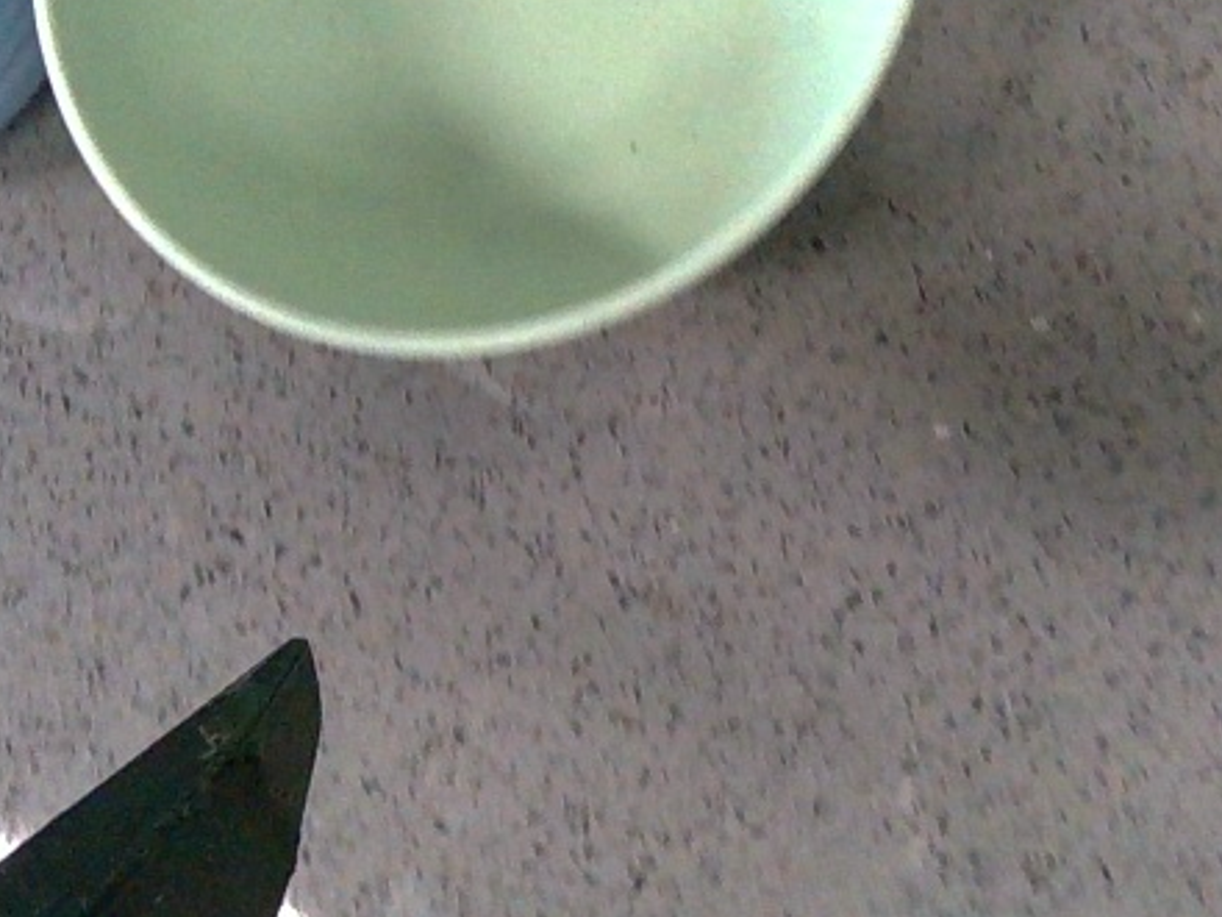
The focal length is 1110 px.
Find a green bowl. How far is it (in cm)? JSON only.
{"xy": [479, 20], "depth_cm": 21.7}
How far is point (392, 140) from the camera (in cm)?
21.9
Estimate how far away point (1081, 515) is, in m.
0.194
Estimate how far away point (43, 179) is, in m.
0.229
